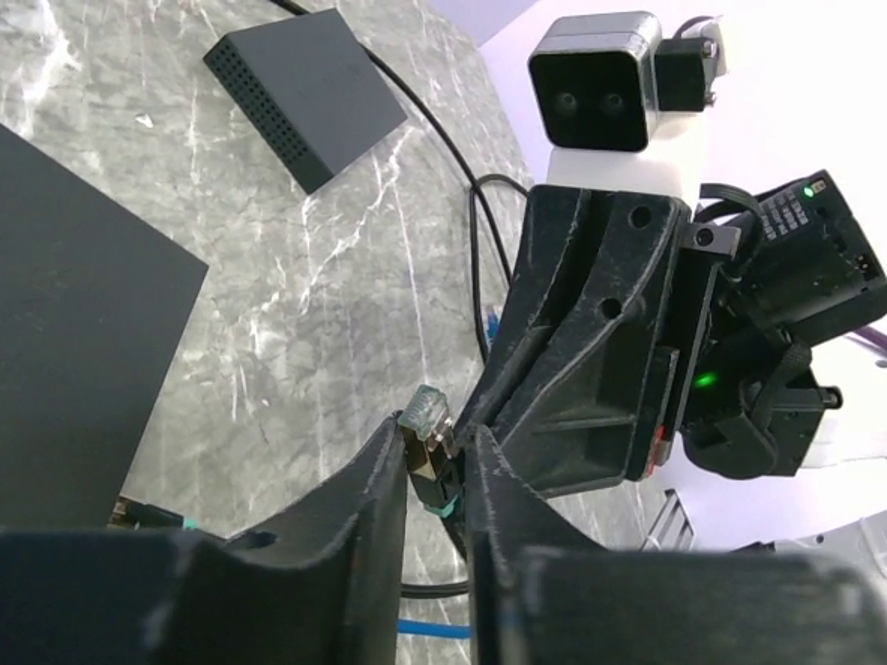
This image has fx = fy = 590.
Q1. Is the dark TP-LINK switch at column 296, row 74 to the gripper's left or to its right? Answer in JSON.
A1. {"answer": "left"}

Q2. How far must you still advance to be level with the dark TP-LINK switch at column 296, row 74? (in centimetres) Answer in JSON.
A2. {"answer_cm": 30.9}

